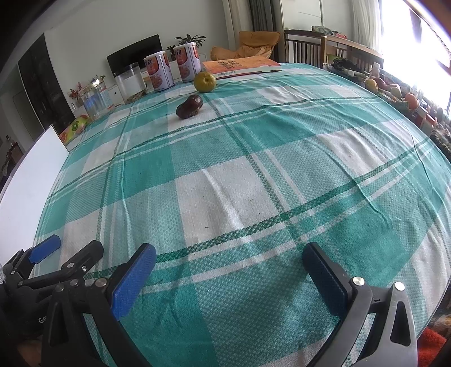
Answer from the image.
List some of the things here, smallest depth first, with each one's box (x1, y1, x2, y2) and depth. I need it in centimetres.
dark red date: [176, 94, 203, 119], 23.1 cm
yellow green fruit: [194, 71, 217, 93], 29.8 cm
red white can: [144, 51, 174, 91], 33.6 cm
red white can: [174, 42, 202, 82], 36.5 cm
clear glass jar: [114, 62, 147, 104], 37.0 cm
orange book: [203, 56, 282, 79], 37.5 cm
white box: [108, 84, 124, 106], 194.4 cm

